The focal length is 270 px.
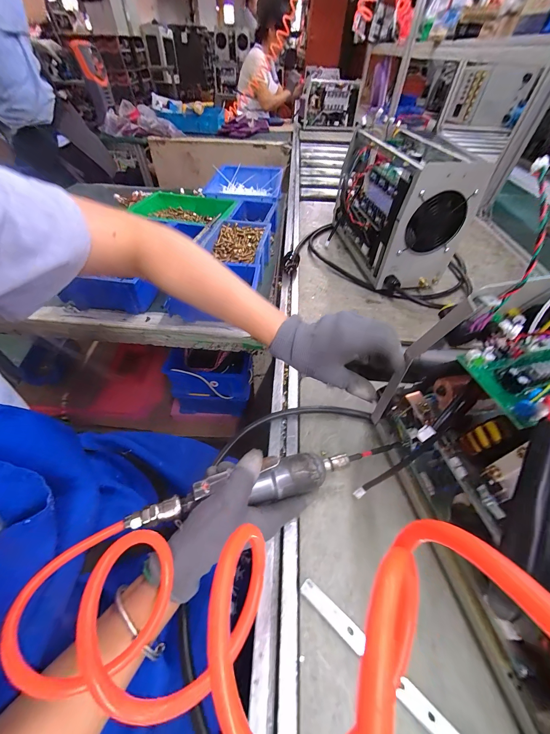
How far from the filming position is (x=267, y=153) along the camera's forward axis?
5.087 ft

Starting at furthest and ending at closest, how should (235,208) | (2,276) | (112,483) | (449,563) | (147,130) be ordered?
(147,130) > (235,208) > (112,483) > (449,563) > (2,276)

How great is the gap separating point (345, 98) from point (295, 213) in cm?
144.3

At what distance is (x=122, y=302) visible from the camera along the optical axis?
0.491m

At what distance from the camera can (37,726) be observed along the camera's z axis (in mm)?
190

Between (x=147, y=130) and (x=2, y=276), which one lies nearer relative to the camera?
(x=2, y=276)

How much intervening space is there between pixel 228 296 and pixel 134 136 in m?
1.886

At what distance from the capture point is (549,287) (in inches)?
9.14

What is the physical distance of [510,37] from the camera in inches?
35.70

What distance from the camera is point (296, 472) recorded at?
0.294 metres

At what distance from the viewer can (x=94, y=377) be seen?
0.786 meters

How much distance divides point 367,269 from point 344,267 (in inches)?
2.47

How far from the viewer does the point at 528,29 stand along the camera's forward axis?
2.822ft

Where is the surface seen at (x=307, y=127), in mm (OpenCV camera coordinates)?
(215, -1601, 1818)

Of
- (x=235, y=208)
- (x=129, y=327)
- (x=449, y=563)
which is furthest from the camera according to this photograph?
(x=235, y=208)

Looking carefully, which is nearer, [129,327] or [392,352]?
[392,352]

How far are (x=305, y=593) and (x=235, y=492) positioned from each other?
0.134 metres

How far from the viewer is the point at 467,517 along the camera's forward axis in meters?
0.280

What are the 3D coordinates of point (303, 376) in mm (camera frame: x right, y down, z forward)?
(47, 17, 455)

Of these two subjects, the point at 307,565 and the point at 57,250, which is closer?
the point at 57,250

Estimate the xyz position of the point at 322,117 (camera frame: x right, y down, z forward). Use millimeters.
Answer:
(315, -1657, 1805)

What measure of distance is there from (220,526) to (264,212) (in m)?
0.750

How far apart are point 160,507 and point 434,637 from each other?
0.290 m
